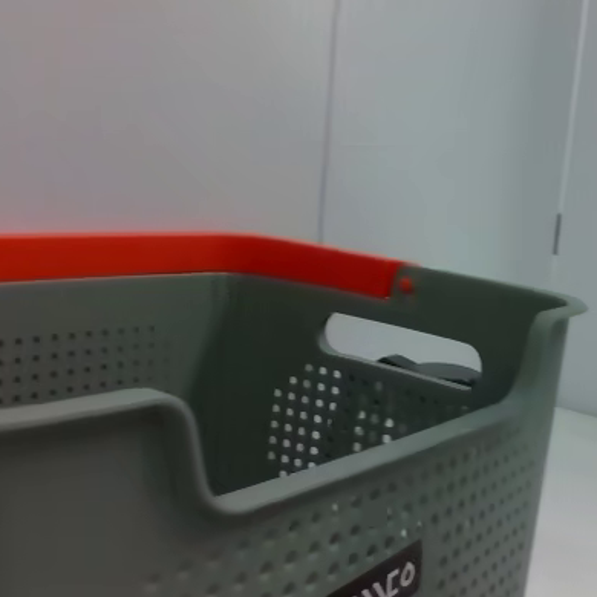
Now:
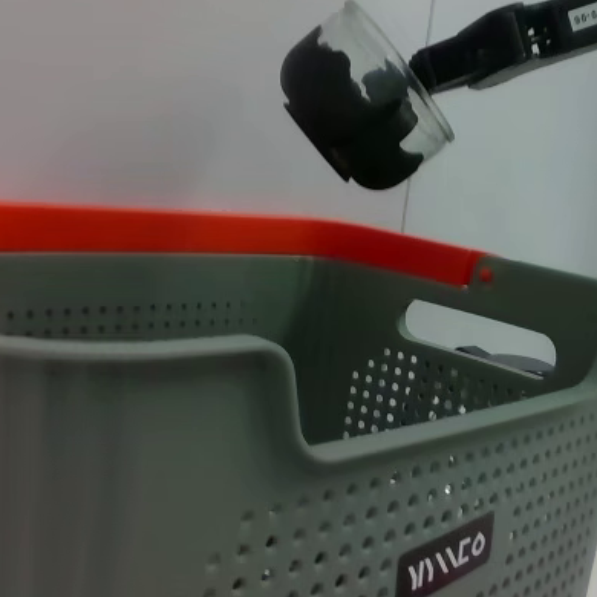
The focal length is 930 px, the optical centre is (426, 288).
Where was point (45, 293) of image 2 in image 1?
out of view
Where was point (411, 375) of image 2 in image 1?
[335, 390]
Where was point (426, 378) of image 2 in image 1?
[350, 393]
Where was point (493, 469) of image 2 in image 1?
[419, 496]
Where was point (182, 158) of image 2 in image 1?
[81, 178]
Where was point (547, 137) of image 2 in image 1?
[464, 136]
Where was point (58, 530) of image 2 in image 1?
out of view
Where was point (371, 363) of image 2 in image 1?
[293, 380]
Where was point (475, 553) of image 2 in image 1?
[404, 584]
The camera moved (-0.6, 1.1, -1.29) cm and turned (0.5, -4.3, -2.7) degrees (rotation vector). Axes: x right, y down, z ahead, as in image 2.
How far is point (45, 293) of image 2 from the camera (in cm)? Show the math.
Match in image 1: out of view, so can't triangulate
Depth ≈ 47.6 cm
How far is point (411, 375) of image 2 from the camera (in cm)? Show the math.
Match in image 1: (335, 390)
Lens distortion: small
Without the rotation = (335, 390) rotated by (-0.5, 4.3, 2.7) degrees = (400, 395)
Parallax in y = 395 - 375 = 20 px
Pixels from centre = 395 - 288 = 107 px
Depth = (focal length · move down - pixels from centre · move ahead) / parallax = (930 · 1.1 - 107 · (-1.29)) / 20 = (1023 - (-138.03)) / 20 = 1161.03 / 20 = 58.1 cm
